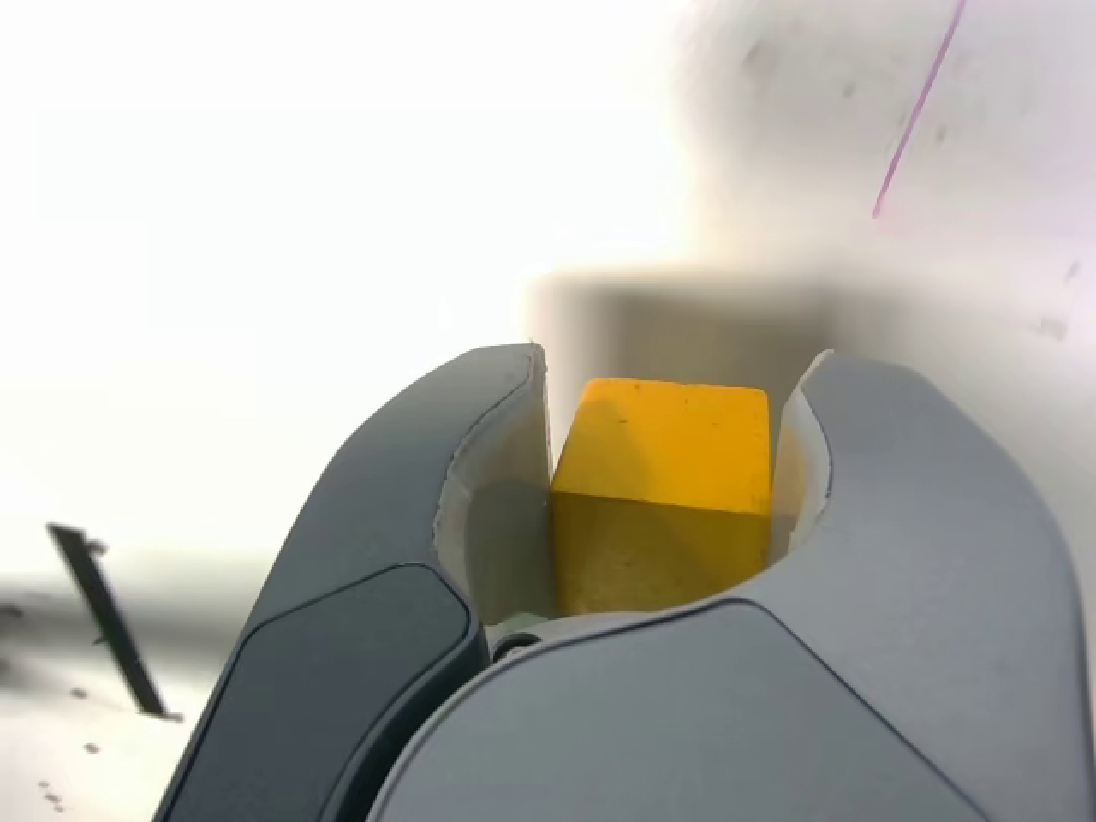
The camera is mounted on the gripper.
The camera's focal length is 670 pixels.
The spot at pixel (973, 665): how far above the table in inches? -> Measured up from the table, the spot at pixel (973, 665) is at 5 inches.
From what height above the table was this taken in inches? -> The camera is 7 inches above the table.
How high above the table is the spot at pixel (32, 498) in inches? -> Relative to the table, the height of the spot at pixel (32, 498) is 0 inches.
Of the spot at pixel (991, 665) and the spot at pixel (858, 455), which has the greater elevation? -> The one that's higher is the spot at pixel (991, 665).
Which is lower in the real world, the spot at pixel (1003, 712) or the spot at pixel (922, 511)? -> Of the spot at pixel (1003, 712) and the spot at pixel (922, 511), the spot at pixel (922, 511) is lower.
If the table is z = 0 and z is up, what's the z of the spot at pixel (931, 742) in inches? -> Relative to the table, the height of the spot at pixel (931, 742) is 5 inches.
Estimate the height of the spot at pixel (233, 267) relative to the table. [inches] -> The spot at pixel (233, 267) is 0 inches above the table.
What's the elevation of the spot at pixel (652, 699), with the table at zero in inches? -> Measured up from the table, the spot at pixel (652, 699) is at 5 inches.
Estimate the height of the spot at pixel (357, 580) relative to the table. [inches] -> The spot at pixel (357, 580) is 5 inches above the table.
